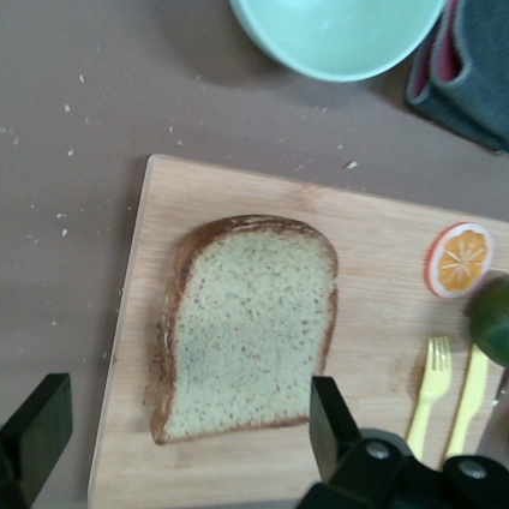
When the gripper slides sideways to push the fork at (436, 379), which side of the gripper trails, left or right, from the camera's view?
left
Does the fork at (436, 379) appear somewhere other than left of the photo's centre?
yes
